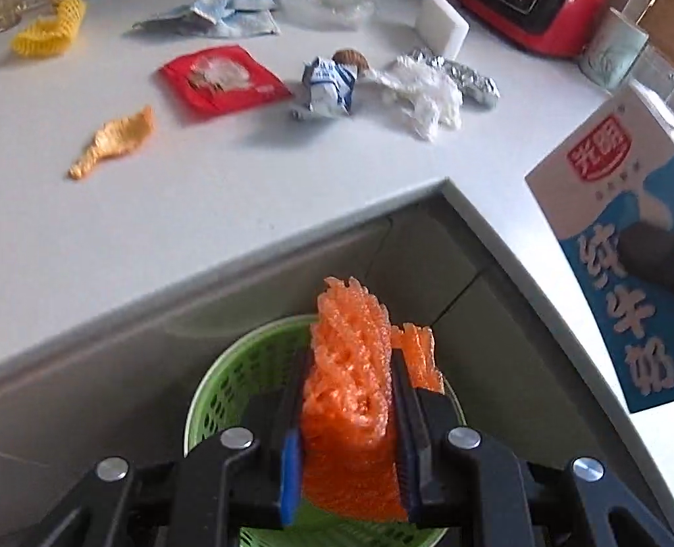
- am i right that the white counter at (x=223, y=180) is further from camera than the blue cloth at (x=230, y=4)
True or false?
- false
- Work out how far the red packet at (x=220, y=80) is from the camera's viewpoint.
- roughly 12.9 inches
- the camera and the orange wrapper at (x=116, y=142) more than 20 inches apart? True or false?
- false
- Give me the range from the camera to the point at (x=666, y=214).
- roughly 3.7 inches
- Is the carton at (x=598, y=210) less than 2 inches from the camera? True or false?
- false
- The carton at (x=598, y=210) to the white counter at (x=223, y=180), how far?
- roughly 9.1 inches
